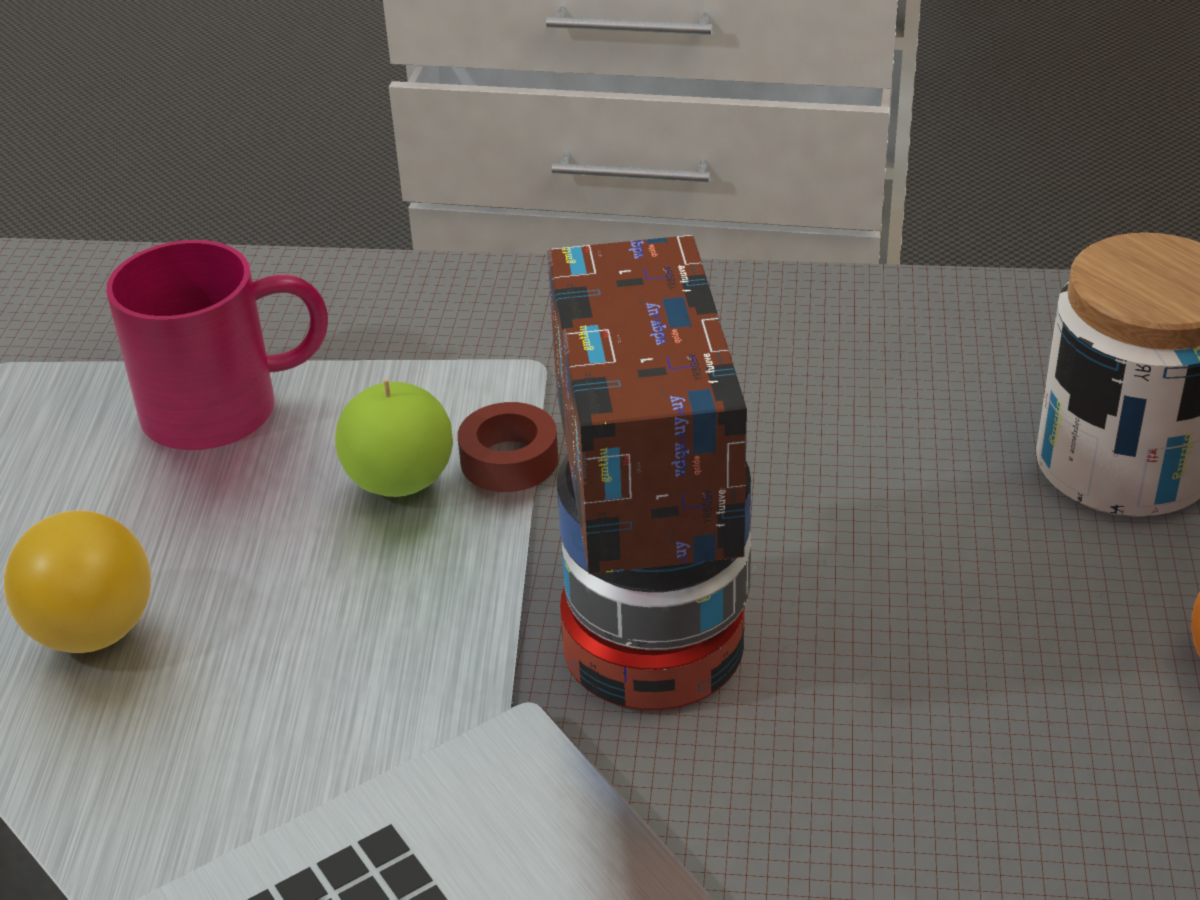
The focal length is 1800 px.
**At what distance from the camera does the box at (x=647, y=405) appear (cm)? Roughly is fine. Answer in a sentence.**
It's 69cm away.

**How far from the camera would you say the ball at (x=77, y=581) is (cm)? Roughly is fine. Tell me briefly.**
Around 82cm.

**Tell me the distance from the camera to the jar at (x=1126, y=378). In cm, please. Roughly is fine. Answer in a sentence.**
Its depth is about 85cm.

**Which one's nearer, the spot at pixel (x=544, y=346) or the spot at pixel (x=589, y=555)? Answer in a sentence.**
Pretty sure it's the spot at pixel (x=589, y=555).

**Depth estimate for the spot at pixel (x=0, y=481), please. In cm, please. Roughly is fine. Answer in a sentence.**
I'd say 96cm.

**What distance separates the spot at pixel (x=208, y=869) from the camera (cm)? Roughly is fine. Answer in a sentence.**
It's roughly 74cm from the lens.

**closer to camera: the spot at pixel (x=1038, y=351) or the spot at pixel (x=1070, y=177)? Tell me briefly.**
The spot at pixel (x=1038, y=351), by the look of it.

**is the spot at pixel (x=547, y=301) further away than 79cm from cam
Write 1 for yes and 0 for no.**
1

